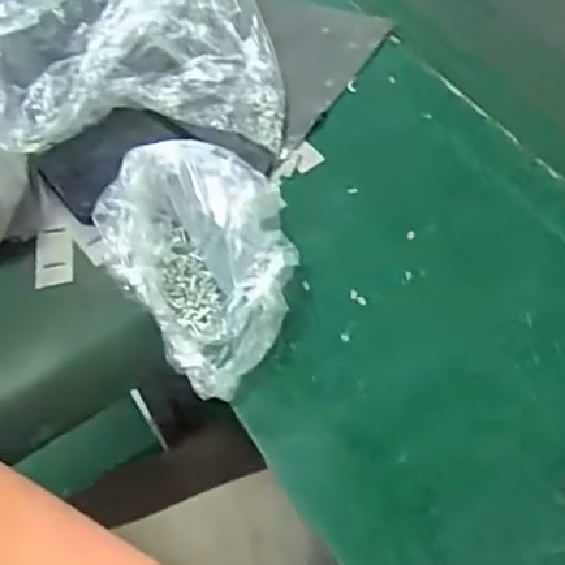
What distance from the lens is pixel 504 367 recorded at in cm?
48.2

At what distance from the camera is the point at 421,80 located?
23.88 inches

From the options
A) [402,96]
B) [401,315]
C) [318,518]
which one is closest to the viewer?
[318,518]

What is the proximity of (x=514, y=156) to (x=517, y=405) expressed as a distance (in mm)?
191

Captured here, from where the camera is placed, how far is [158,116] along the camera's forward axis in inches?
23.10

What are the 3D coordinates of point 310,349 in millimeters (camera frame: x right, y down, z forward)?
(18, 43, 494)

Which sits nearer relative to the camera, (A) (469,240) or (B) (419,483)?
(B) (419,483)

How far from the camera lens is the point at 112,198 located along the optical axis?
1.664ft

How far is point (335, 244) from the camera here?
0.544 m

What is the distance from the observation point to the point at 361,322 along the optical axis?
502 millimetres

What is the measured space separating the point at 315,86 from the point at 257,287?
0.231 metres

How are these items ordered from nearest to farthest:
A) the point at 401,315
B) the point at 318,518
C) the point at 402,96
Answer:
the point at 318,518 → the point at 401,315 → the point at 402,96

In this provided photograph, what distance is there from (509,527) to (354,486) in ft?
0.290

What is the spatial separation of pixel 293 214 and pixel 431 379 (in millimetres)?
159

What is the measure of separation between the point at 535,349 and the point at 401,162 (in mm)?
172

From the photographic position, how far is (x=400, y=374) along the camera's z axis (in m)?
0.483

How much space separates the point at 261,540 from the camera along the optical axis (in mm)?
625

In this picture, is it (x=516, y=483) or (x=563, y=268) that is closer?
(x=516, y=483)

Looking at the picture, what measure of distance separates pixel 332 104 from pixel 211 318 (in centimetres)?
21.4

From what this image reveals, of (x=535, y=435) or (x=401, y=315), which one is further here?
(x=401, y=315)

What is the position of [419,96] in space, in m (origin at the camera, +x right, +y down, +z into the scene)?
(0.108, -0.146, 0.596)

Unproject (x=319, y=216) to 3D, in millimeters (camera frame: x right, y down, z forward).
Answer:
(27, -48, 556)

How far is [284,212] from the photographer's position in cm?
55.7
